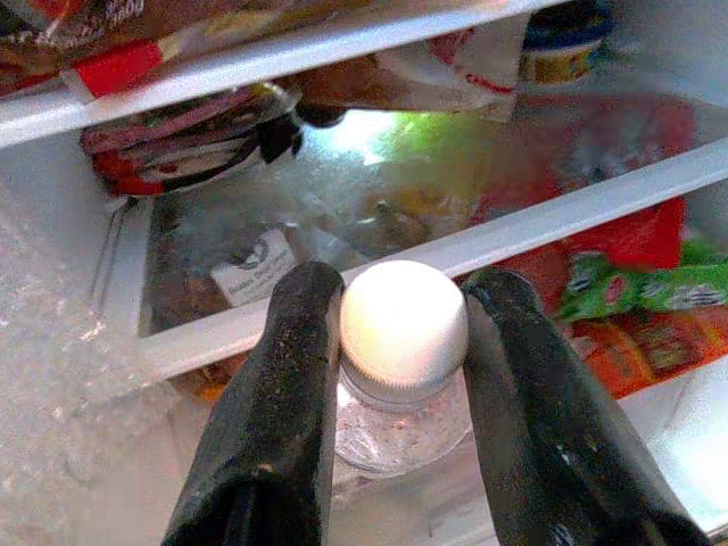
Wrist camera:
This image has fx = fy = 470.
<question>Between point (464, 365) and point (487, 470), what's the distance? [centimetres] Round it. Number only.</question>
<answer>2</answer>
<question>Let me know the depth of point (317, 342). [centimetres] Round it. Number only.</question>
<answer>7</answer>
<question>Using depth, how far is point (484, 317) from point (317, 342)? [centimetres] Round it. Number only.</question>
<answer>3</answer>
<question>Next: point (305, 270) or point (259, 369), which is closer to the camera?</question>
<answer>point (259, 369)</answer>
